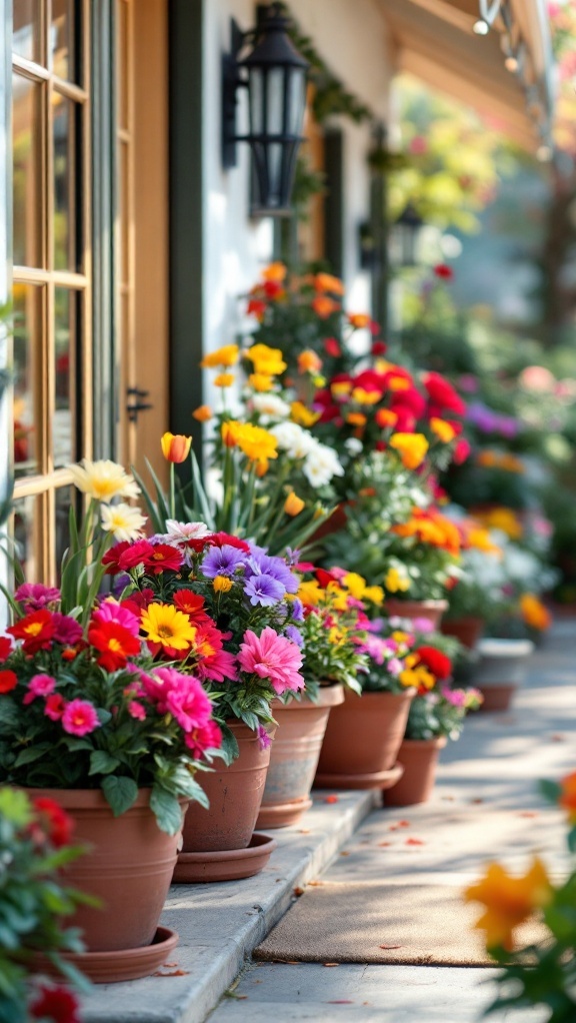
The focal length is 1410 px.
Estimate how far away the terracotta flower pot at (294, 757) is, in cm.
368.9
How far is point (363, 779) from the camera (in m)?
4.309
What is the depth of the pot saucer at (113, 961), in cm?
252.1
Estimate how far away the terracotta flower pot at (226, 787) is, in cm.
317.8
